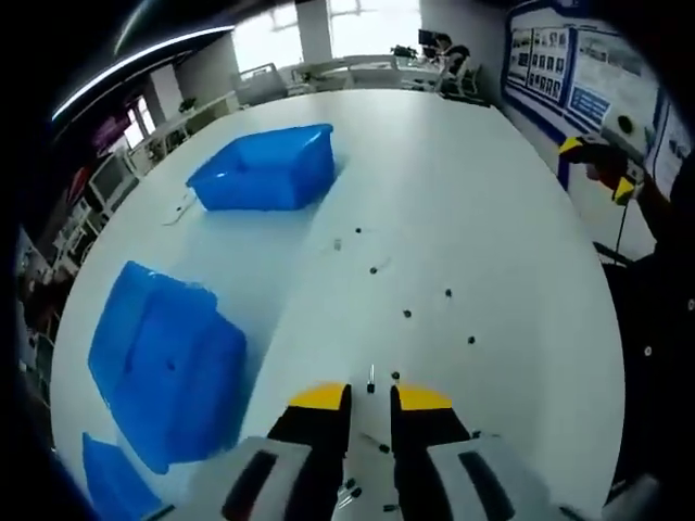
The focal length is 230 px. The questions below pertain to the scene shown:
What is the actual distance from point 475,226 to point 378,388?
0.535ft

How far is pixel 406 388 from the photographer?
0.102m

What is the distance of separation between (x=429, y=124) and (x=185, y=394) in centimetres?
49.5

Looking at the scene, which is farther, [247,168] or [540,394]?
[247,168]

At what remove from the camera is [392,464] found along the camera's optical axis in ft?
0.327

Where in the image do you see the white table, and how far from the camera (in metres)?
(489, 205), 0.207 metres

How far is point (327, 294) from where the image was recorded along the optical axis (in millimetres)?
163

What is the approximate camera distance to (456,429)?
0.069 m

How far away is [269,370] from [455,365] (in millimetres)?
120

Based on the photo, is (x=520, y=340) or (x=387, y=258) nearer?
(x=520, y=340)

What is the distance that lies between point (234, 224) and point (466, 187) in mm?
263

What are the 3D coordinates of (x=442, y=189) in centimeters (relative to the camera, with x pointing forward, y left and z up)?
(22.3, -8.5, 10.1)

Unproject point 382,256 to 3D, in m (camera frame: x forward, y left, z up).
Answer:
(0.177, -0.015, 0.020)

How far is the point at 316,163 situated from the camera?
8.30 inches

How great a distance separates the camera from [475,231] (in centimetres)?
18.8

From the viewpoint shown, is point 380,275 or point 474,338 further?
point 380,275

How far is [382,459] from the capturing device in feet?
0.335

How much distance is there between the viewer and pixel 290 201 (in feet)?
0.672
